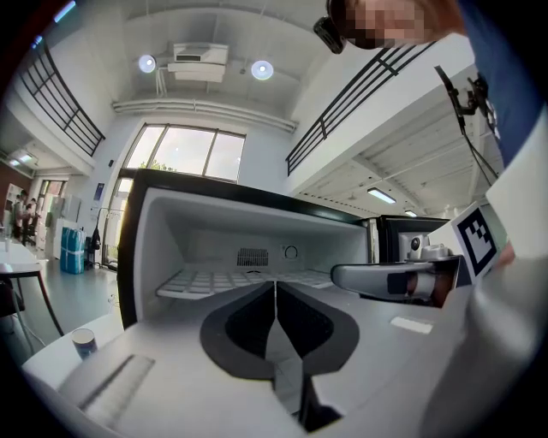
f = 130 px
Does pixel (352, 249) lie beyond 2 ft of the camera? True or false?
false
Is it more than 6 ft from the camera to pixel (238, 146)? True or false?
true
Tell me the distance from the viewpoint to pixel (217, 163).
10.5 ft
